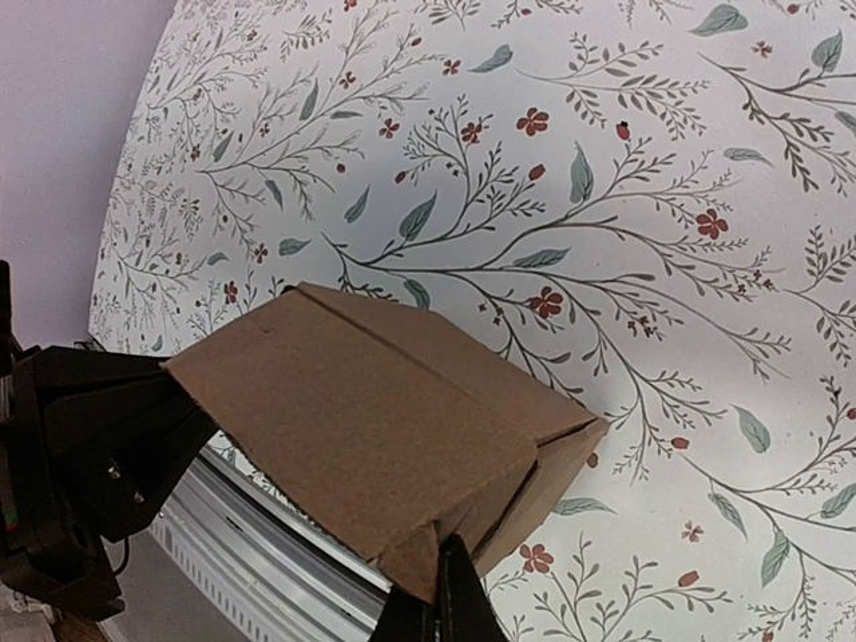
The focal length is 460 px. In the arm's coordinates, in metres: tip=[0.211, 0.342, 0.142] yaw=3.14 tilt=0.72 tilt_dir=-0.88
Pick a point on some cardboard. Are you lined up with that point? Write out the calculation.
Cardboard: at (405, 435)
Going straight down, the gripper lands at: (479, 520)
Offset right in the image ~ -0.010 m
Offset up in the image ~ 0.026 m
Image right, in the arm's axes = (cos(yaw), sin(yaw)) = (cos(3.14), sin(3.14)) = (-1.000, 0.002)
Image up, in the arm's axes = (-sin(yaw), cos(yaw)) = (-0.002, -1.000)
Move = offset right * image right + offset up * image up = -0.010 * (-1.000, 0.002) + 0.026 * (-0.002, -1.000) = (0.010, -0.026) m
Goal = tip + move = (0.211, 0.342) + (0.010, -0.026) = (0.221, 0.316) m
Distance to move = sqrt(0.010**2 + (-0.026)**2) = 0.028 m
Lined up (within 0.02 m)? 0.028 >= 0.02, so no
